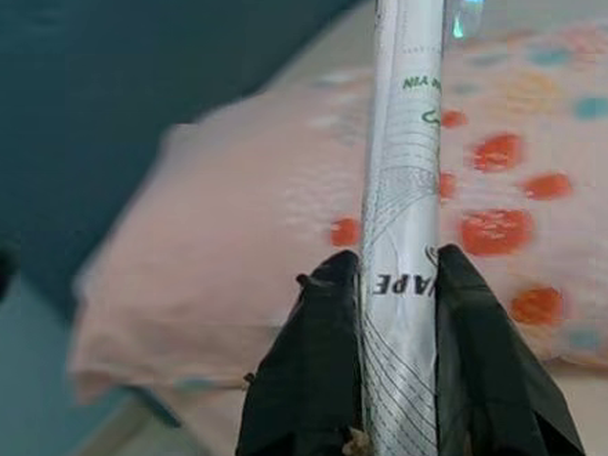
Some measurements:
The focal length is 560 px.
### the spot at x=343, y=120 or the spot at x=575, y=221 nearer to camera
the spot at x=575, y=221

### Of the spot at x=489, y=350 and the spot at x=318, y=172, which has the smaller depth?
the spot at x=489, y=350

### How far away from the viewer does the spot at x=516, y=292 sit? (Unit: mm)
around 354 mm

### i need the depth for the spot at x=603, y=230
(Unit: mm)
around 333 mm

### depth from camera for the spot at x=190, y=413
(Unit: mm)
around 590 mm

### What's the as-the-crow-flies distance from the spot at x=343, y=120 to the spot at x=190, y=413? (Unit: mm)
around 340 mm

